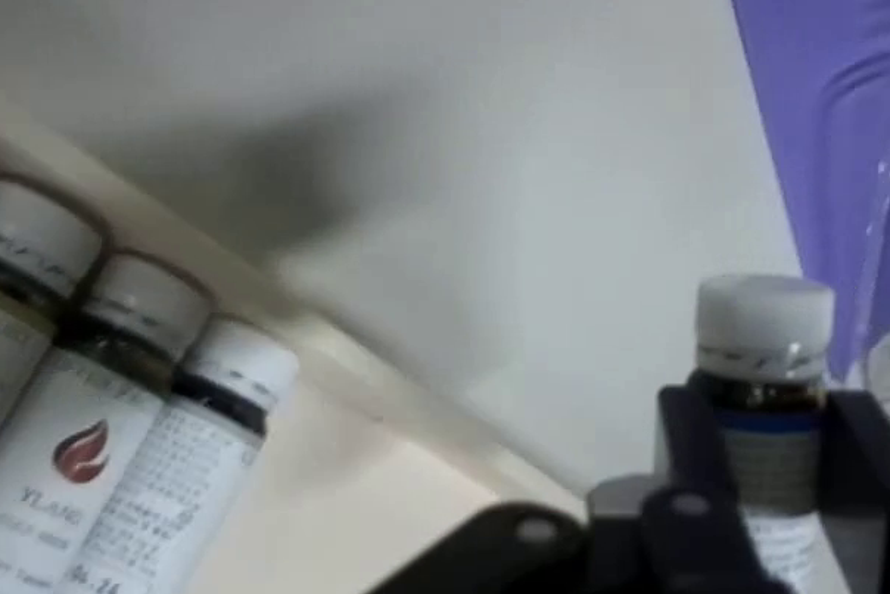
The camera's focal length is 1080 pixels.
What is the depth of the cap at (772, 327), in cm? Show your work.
Physical span ≈ 2.1 cm
Edge pixels: (695, 324), (831, 331)
Apparent span = sqrt((831 - 695)^2 + (331 - 324)^2) = 136 px
Depth = focal length * physical span / apparent span = 1080 * 2.1 / 136 = 16.7 cm
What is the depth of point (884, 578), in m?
0.139
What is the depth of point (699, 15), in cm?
35.6
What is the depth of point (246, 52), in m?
0.243
